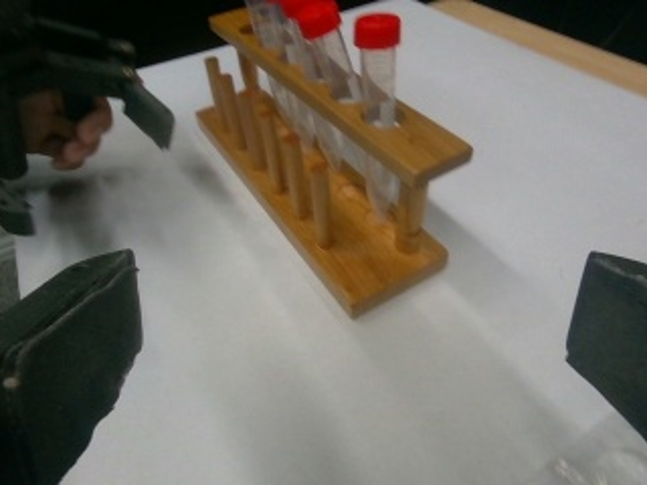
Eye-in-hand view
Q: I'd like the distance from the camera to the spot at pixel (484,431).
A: 19.9cm.
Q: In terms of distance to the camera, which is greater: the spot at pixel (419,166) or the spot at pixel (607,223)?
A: The spot at pixel (607,223).
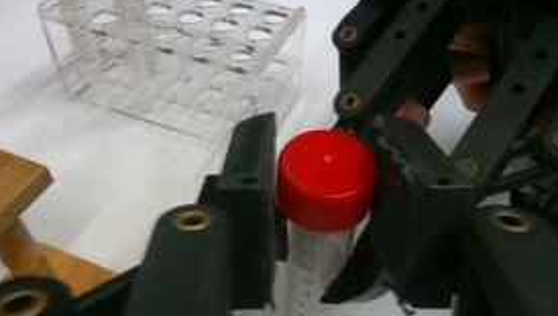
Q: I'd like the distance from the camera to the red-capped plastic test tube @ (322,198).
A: 8.4cm.
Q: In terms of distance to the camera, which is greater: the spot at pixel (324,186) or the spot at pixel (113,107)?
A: The spot at pixel (113,107).
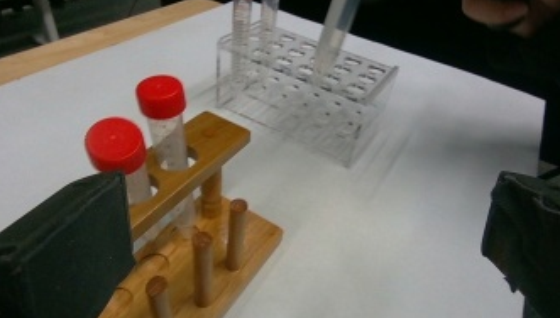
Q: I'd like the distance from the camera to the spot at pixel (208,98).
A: 40.1cm.
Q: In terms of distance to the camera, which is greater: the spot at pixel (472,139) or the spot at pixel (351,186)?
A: The spot at pixel (472,139).
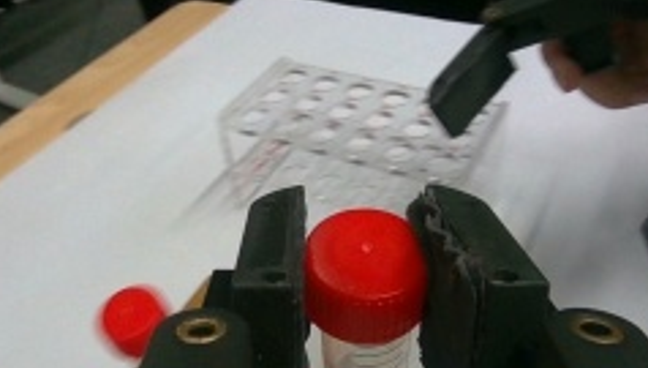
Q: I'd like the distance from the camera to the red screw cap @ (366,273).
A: 9.4cm.
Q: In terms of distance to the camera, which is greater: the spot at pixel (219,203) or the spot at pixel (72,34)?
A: The spot at pixel (72,34).
